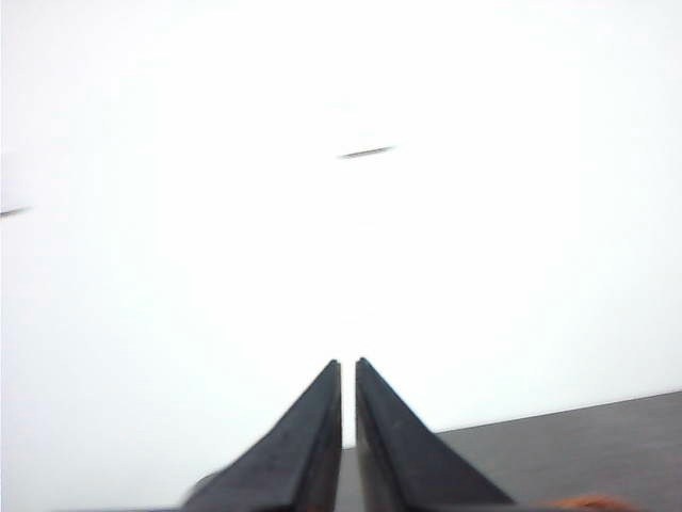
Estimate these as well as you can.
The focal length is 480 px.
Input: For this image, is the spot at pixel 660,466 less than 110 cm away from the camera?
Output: Yes
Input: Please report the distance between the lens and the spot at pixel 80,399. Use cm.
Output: 75.0 cm
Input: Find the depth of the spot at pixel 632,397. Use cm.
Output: 80.7 cm
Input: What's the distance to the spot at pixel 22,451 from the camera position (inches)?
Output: 29.7 in
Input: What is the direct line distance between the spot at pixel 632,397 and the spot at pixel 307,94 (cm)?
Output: 72.0 cm
